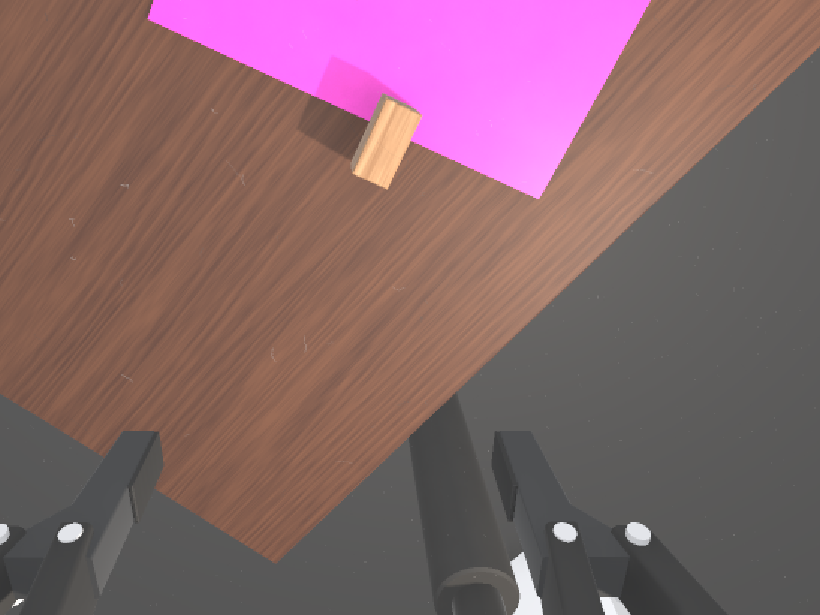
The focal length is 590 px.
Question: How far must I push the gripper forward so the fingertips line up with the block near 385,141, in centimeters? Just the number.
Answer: 30.0

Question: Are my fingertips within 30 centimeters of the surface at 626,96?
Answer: nope

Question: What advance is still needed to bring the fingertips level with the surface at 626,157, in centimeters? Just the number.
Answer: 35.2

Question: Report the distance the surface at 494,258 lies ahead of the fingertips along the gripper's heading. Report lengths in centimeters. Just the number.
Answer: 34.7

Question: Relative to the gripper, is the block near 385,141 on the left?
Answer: nope

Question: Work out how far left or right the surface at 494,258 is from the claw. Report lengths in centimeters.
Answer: right by 12.5

